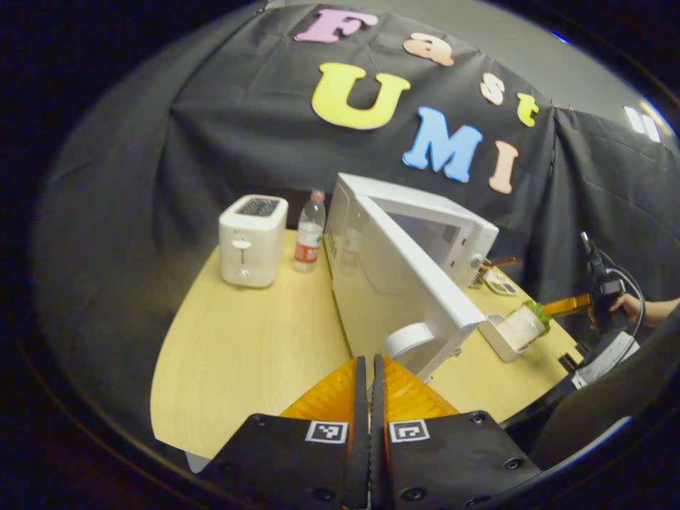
In the depth comparison of the table located at (242, 354) and the toaster located at (251, 239), the closer one is the table.
Of the microwave located at (445, 230) and the door located at (412, 283), the one farther from the camera is the microwave.
Between pixel (553, 182) and pixel (284, 346), the one lying at greater depth is pixel (553, 182).
